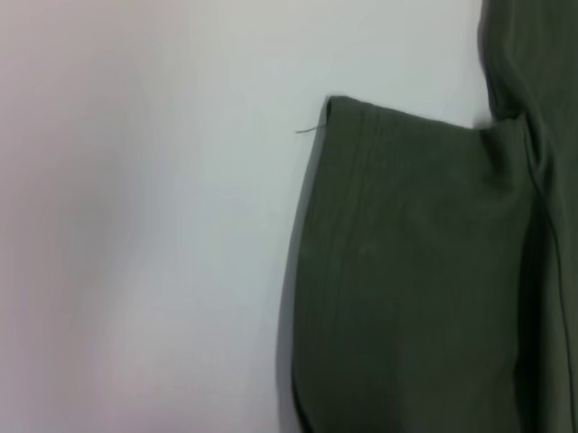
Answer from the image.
- range the surface at (222, 52) to the surface at (321, 245): 8.0 cm
- Distance (the surface at (109, 226), the surface at (247, 265)): 4.8 cm
- further back: the surface at (429, 290) or the surface at (109, 226): The surface at (429, 290)
- the surface at (321, 245) depth value: 20.4 cm
- measured depth of the surface at (72, 81): 18.1 cm
- the surface at (306, 391) camera distance: 19.2 cm
- depth of the surface at (222, 52): 20.4 cm
- viewer distance to the surface at (247, 265): 19.3 cm
